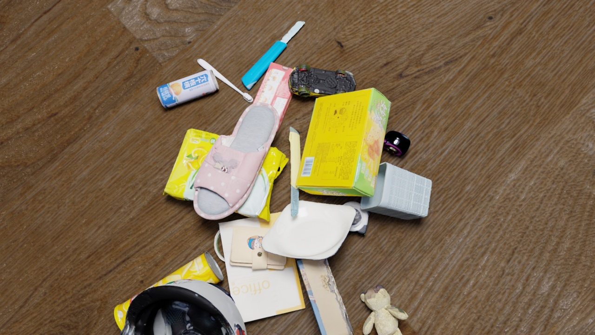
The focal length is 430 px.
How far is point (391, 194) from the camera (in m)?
0.81
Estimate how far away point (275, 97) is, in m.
0.98
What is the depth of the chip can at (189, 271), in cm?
86.9
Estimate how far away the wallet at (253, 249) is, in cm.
87.6
